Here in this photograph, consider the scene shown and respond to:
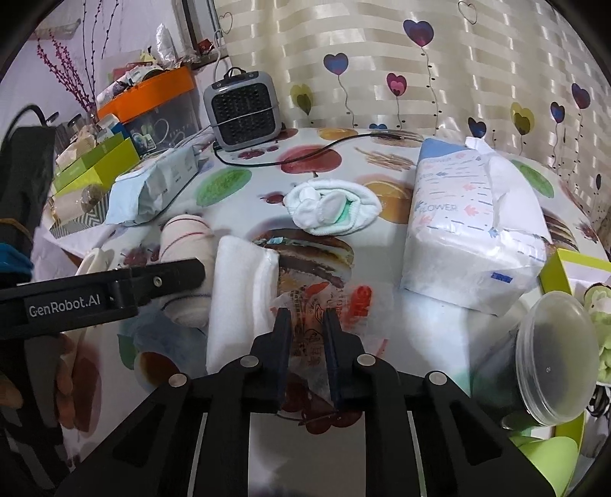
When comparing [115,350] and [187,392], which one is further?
[115,350]

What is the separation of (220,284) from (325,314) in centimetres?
6.8

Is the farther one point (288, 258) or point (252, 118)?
point (252, 118)

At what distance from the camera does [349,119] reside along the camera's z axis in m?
0.408

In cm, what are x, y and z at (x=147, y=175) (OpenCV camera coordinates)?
(-19.5, -10.1, 23.4)

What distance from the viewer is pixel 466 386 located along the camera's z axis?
100mm

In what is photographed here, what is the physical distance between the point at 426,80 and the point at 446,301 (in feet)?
1.507

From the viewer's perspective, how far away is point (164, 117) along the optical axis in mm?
445

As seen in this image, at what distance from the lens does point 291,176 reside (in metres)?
0.277

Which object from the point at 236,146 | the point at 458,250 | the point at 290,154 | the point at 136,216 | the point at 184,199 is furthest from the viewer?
the point at 236,146

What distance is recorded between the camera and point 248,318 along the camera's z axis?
0.135 meters

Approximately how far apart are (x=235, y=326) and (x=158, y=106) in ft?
1.890

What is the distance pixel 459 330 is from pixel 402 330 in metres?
0.041

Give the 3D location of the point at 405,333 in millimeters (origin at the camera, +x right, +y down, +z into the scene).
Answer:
(63, 48, 132)

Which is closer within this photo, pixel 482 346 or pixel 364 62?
pixel 482 346

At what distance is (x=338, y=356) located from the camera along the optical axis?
8.1 centimetres

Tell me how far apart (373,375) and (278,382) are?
31 mm

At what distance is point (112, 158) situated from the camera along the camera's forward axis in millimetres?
352

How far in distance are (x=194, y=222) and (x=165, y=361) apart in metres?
0.109

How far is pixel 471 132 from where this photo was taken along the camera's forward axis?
13.96 inches

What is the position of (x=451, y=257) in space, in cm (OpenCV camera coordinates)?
(7.9, 0.0, 10.8)

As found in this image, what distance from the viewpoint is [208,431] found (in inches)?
1.77

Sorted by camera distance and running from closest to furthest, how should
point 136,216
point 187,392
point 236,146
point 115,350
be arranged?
1. point 187,392
2. point 115,350
3. point 136,216
4. point 236,146
